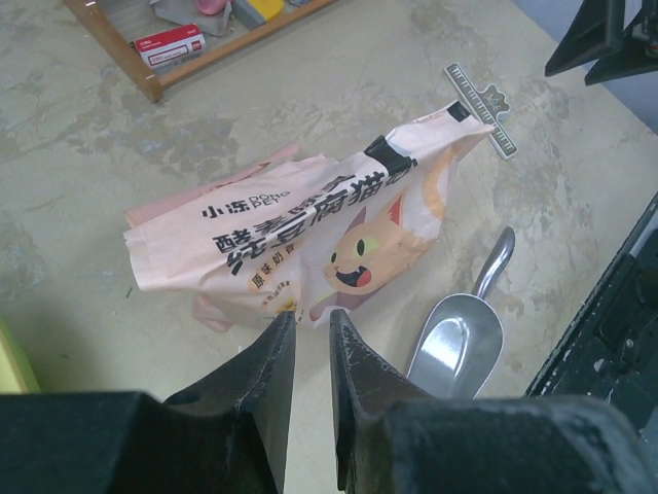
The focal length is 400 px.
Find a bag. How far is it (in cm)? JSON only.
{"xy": [306, 237], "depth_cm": 28.1}
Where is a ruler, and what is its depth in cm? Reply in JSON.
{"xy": [487, 103], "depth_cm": 52.2}
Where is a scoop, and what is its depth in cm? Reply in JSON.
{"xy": [460, 344], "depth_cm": 41.9}
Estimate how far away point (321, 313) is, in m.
0.315
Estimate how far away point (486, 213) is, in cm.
48.2
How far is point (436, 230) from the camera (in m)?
0.341
